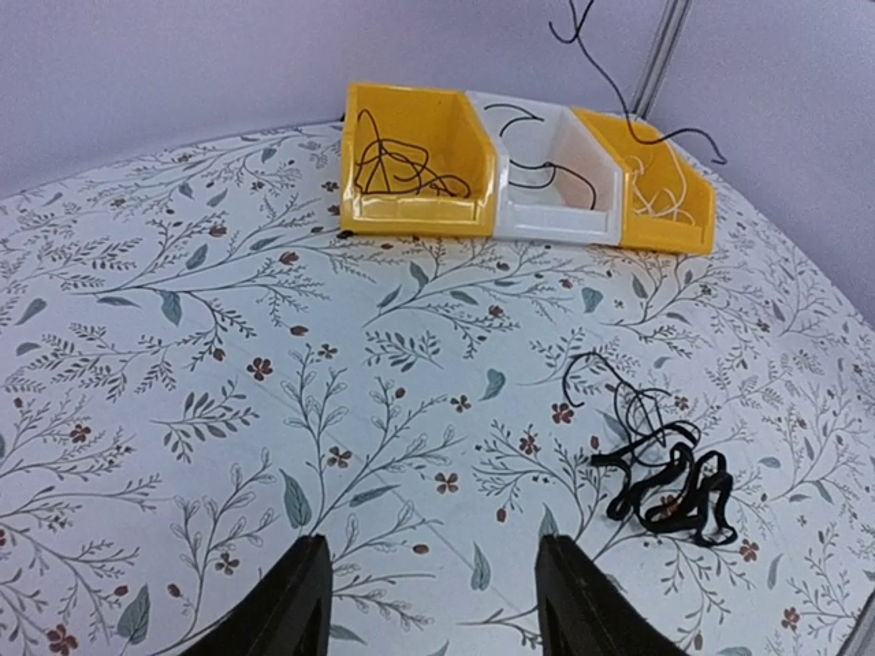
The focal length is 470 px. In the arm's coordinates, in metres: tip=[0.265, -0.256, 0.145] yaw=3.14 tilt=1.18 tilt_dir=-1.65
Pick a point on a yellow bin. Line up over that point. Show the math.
Yellow bin: at (658, 224)
Going straight down, the gripper lands at: (382, 615)
Gap right in the image ≈ 0.230 m
Gap up in the image ≈ 0.305 m
Image right, in the arm's axes = (cos(yaw), sin(yaw)) = (cos(3.14), sin(3.14)) = (-1.000, 0.002)
Image up, in the arm's axes = (-sin(yaw), cos(yaw)) = (-0.002, -1.000)
Move = gap right × image right + gap up × image up = 0.230 × (-1.000, 0.002) + 0.305 × (-0.002, -1.000) = (-0.231, -0.305) m
Goal = tip + move = (0.265, -0.256) + (-0.231, -0.305) = (0.034, -0.561) m
Distance to move = √((-0.231)² + (-0.305)²) = 0.383 m
Lined up to begin with (within 0.02 m)? 0.383 ≥ 0.02, so no
